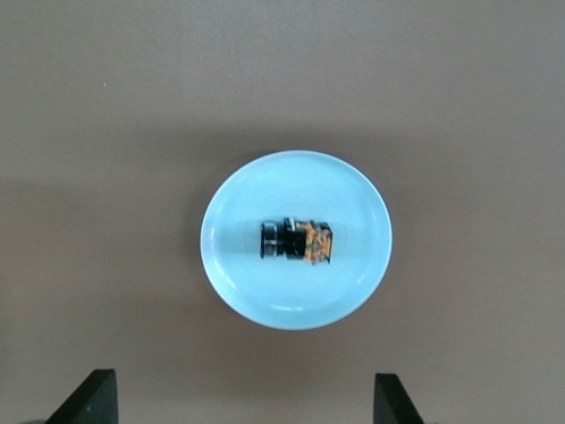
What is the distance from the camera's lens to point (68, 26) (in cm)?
37.4

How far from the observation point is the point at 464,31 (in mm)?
388

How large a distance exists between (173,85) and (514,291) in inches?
15.91

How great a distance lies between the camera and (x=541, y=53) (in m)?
0.396

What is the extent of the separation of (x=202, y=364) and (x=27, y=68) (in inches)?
13.24

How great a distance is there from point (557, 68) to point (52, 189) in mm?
481

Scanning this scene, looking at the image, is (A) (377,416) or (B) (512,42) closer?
(A) (377,416)

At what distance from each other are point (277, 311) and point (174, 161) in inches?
7.23

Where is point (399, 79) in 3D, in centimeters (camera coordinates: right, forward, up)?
(10.6, 39.9, 11.9)

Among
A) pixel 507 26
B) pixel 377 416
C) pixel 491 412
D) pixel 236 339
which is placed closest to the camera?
pixel 377 416

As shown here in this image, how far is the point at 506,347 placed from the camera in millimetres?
486

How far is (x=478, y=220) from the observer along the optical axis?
441 mm

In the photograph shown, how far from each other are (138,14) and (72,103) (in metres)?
0.099

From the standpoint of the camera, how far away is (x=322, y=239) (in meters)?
0.409

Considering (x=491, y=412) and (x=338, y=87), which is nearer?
(x=338, y=87)

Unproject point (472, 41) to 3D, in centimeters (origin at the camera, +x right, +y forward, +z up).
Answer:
(16.8, 39.1, 15.1)

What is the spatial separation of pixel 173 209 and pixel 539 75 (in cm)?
36.2

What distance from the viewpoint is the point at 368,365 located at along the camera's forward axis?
1.591 feet

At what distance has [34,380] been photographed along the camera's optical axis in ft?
1.558

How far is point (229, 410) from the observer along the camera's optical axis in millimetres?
496

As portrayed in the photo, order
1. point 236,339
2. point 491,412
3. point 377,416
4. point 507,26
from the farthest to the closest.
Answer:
1. point 491,412
2. point 236,339
3. point 507,26
4. point 377,416

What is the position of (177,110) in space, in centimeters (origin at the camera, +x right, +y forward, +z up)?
(-9.5, 39.8, 9.2)

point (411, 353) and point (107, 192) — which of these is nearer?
point (107, 192)
